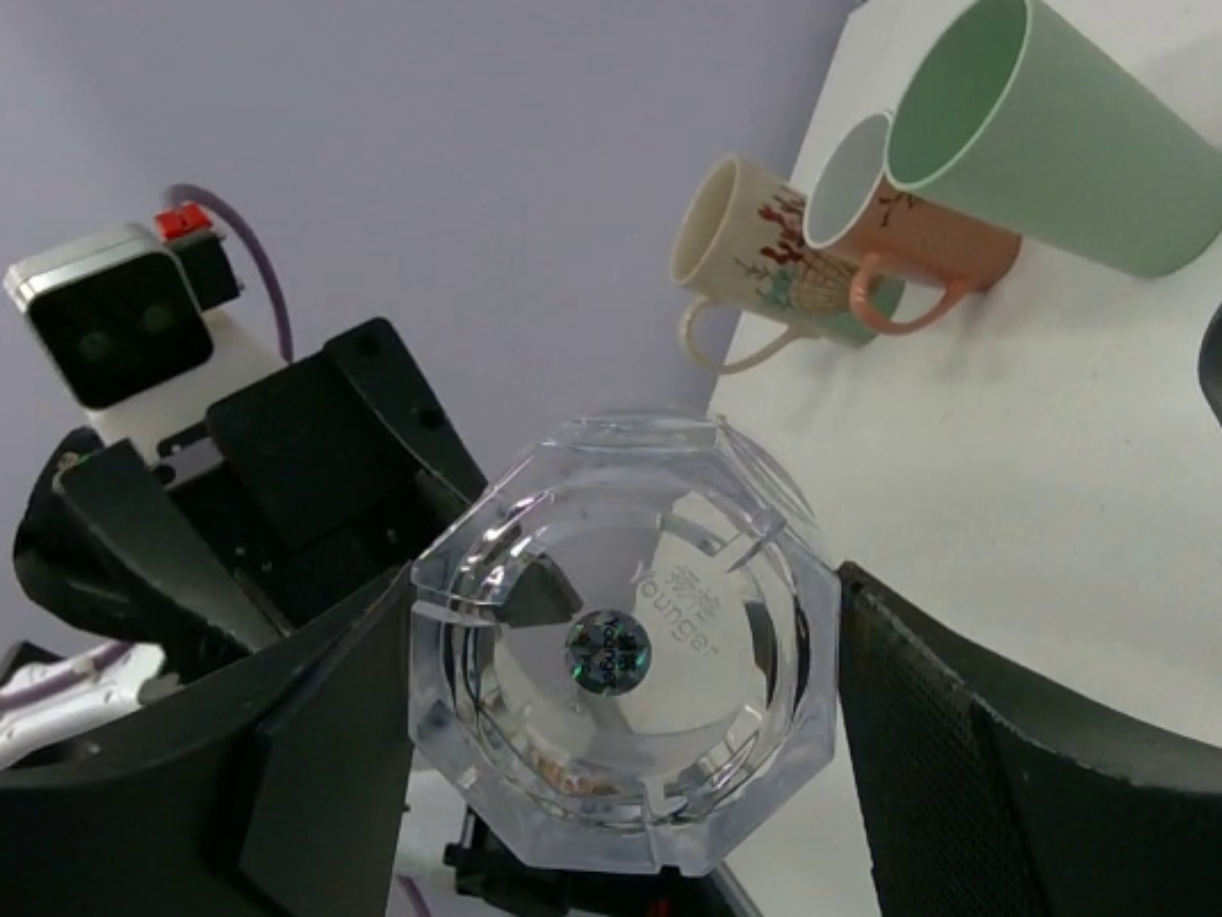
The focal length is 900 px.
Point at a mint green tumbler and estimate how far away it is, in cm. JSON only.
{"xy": [1024, 131], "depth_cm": 33.2}
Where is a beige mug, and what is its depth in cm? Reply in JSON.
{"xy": [742, 254], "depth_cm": 55.9}
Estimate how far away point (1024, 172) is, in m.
0.344
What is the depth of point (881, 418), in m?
0.570
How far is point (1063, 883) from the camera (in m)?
0.062
